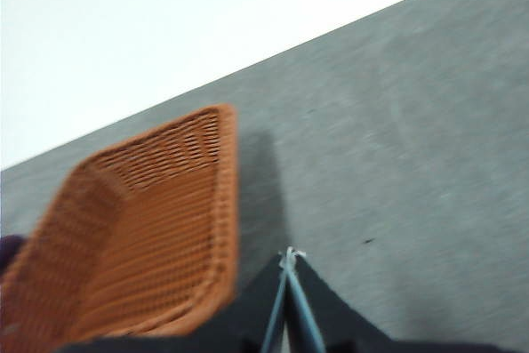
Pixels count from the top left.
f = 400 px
What's the horizontal offset of the basket @ (134, 230) from the tool tip in this view in centimeters? Format: JSON Use signs: + is left. -> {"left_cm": 15.0}
Range to the basket @ (134, 230) in centimeters? Format: JSON -> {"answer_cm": 38.5}
